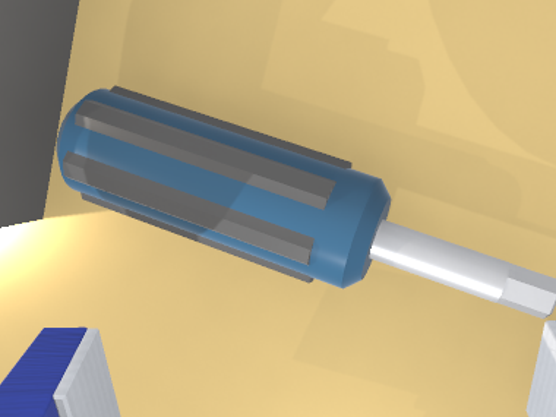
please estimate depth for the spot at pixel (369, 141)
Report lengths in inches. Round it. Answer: 5
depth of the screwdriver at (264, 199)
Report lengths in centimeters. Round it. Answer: 11
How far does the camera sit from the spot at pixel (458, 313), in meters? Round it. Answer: 0.13
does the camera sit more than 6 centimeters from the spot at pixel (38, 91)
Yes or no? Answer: Yes
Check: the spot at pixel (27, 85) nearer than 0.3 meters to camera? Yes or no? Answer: Yes
